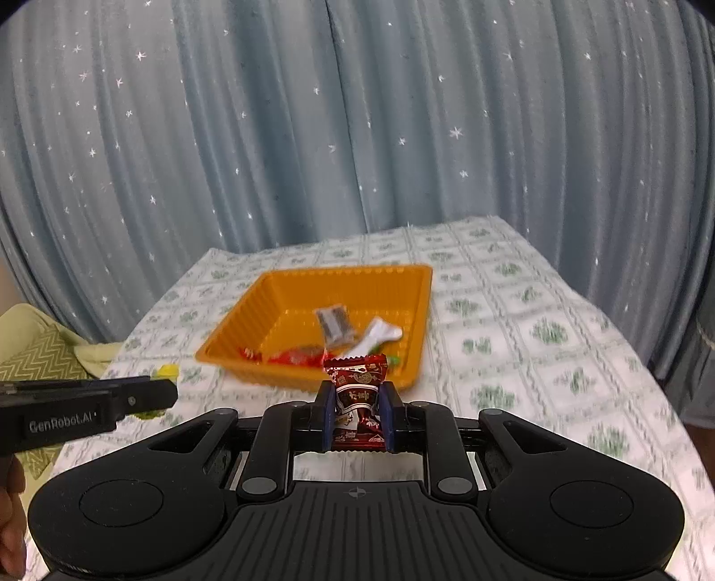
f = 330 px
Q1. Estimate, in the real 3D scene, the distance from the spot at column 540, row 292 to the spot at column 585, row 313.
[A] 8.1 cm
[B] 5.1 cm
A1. A

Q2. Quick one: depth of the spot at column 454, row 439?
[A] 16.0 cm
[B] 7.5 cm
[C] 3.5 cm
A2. B

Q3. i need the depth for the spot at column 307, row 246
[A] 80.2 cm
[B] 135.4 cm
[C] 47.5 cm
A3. A

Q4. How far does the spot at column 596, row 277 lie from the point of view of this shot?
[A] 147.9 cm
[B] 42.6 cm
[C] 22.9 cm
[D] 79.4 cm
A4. D

